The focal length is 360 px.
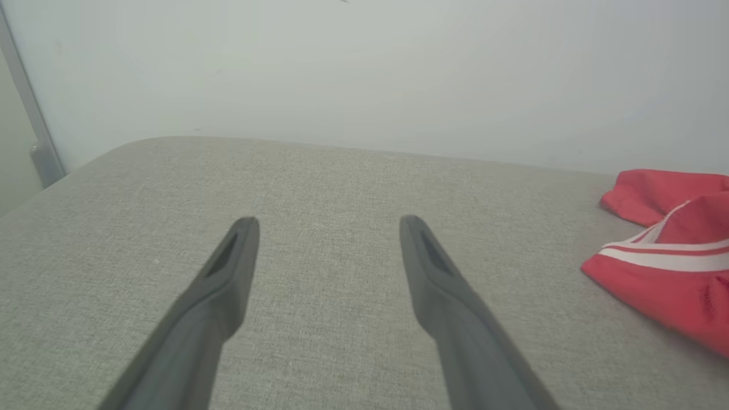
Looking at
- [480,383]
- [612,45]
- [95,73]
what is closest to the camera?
[480,383]

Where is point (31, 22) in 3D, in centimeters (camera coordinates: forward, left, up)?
(57.3, 59.7, 32.9)

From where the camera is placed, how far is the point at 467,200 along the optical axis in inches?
14.05

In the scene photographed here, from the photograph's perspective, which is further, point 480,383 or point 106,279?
point 106,279

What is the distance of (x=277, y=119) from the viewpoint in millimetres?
633

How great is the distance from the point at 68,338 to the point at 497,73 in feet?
1.970

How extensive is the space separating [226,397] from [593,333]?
227 millimetres

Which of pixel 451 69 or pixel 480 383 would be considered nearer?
pixel 480 383

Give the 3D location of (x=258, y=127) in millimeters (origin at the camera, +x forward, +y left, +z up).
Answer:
(646, 197, 143)

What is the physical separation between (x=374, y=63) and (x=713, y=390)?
1.729 ft

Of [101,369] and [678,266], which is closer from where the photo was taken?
[101,369]

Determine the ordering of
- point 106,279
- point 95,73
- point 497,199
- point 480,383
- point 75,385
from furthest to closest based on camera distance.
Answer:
point 95,73
point 497,199
point 106,279
point 75,385
point 480,383

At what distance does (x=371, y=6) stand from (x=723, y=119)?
0.583m

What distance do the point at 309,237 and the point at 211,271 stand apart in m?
0.209

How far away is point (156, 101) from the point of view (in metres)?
0.637

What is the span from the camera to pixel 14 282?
0.235 meters

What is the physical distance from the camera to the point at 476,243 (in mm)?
297

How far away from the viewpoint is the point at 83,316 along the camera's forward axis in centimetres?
21.5

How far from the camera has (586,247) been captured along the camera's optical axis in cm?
30.5

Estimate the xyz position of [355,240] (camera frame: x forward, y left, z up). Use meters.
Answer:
(0.289, 0.007, -0.029)

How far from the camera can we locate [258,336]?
8.36 inches

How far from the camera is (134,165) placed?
39.2 cm

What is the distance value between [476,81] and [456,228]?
0.347 meters
